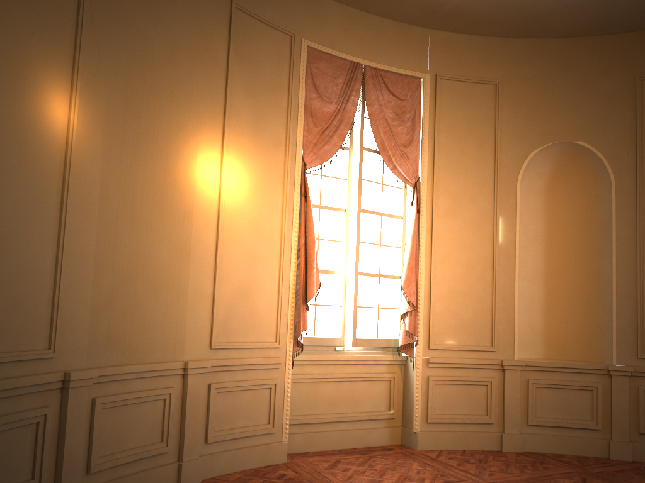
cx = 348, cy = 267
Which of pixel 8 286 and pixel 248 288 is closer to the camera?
pixel 8 286

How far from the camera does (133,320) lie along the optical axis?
3.69 m

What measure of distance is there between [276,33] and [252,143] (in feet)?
3.48

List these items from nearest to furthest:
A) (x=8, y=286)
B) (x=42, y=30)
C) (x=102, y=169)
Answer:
(x=8, y=286) < (x=42, y=30) < (x=102, y=169)

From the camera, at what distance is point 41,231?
2984mm

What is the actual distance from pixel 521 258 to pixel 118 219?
13.4ft

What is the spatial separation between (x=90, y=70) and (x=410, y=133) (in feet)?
10.4

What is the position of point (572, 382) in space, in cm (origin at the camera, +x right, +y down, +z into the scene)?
(221, 113, 550)

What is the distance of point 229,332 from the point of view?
175 inches

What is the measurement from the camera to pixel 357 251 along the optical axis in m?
5.39

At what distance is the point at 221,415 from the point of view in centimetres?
435

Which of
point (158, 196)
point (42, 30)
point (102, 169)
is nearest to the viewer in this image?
point (42, 30)

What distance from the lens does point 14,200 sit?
9.17 ft

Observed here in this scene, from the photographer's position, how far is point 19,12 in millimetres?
2791

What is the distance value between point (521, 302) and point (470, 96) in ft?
7.29

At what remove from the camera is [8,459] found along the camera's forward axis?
9.17ft

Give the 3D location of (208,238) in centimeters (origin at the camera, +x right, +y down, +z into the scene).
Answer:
(-108, -22, 429)

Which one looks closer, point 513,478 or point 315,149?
point 513,478

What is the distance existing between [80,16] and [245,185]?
1723mm

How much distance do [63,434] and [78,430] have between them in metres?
0.10

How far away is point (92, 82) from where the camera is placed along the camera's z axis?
3.35 meters

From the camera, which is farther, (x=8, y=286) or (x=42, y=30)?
(x=42, y=30)

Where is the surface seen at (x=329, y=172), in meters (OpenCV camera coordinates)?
(-0.18, -0.93, 5.45)
